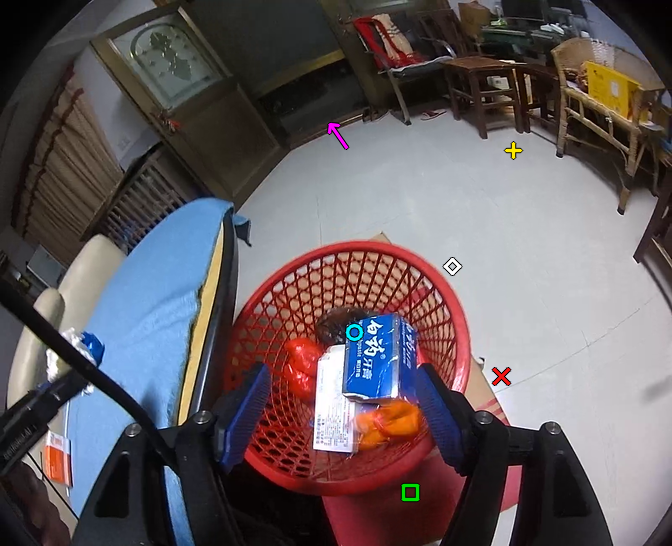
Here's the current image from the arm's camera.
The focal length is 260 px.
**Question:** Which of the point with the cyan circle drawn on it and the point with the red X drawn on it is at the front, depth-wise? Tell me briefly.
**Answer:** Should be the point with the cyan circle drawn on it.

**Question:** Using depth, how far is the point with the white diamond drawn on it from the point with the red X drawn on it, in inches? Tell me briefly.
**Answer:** Just about 16.9 inches.

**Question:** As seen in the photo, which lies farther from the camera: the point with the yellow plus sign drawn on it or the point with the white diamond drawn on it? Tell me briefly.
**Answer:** I think the point with the yellow plus sign drawn on it.

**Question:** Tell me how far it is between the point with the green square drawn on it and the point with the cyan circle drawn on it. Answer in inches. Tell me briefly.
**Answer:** Somewhere around 7.7 inches.

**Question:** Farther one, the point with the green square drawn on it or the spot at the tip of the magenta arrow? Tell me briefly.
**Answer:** I'd go with the spot at the tip of the magenta arrow.

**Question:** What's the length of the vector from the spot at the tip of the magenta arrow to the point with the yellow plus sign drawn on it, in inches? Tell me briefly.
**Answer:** About 70.4 inches.

